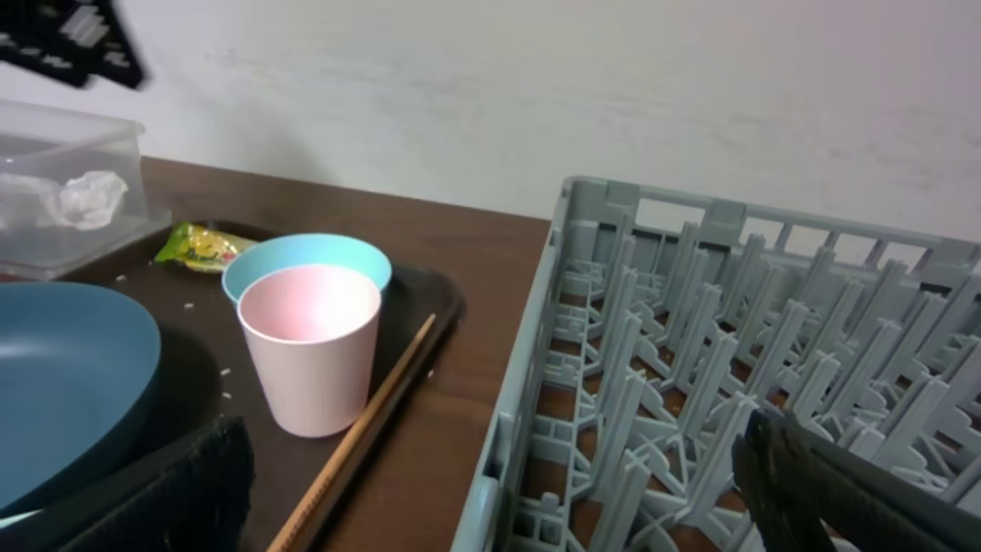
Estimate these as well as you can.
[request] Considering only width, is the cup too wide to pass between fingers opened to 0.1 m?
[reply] No.
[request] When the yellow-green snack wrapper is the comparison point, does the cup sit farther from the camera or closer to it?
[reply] closer
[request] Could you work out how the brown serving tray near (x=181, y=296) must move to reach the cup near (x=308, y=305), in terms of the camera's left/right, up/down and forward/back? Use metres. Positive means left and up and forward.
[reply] (-0.140, -0.001, -0.099)
